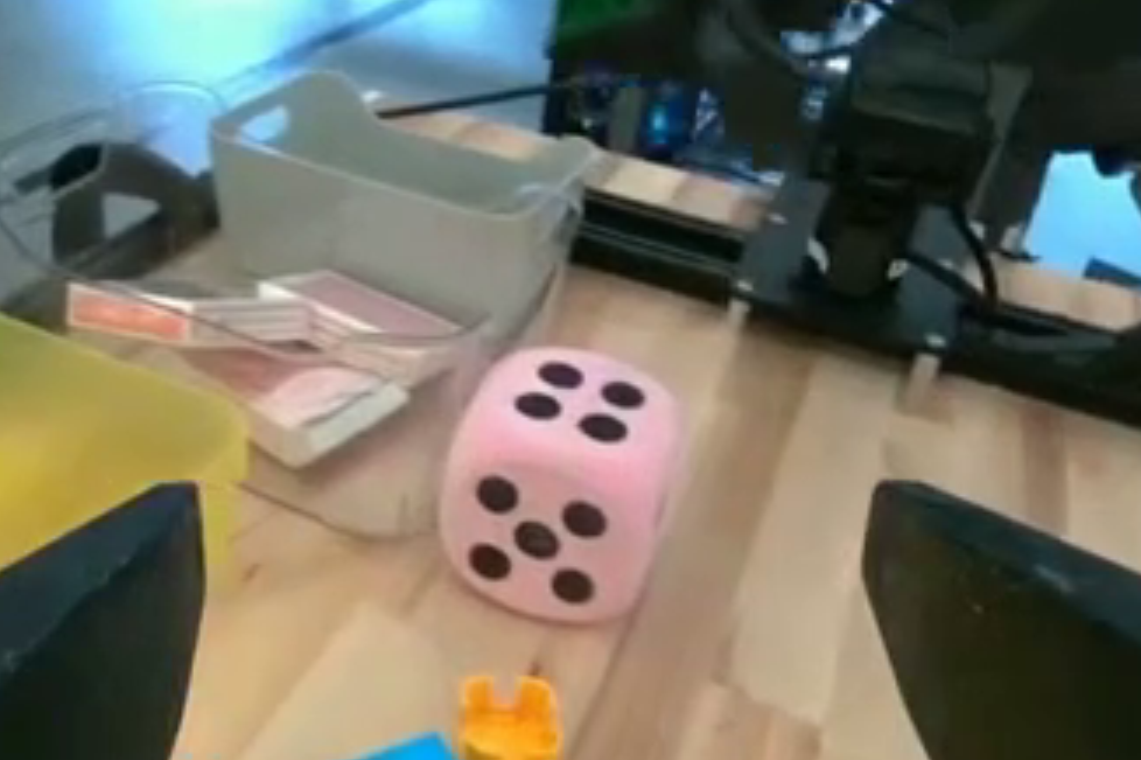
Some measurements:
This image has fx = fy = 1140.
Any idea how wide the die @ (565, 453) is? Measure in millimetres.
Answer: approximately 80 millimetres
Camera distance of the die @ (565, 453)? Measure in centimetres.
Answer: approximately 40.6 centimetres
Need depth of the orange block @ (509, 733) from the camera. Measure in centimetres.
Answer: approximately 37.8 centimetres
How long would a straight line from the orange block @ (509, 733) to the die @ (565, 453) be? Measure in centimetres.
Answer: approximately 9.7 centimetres
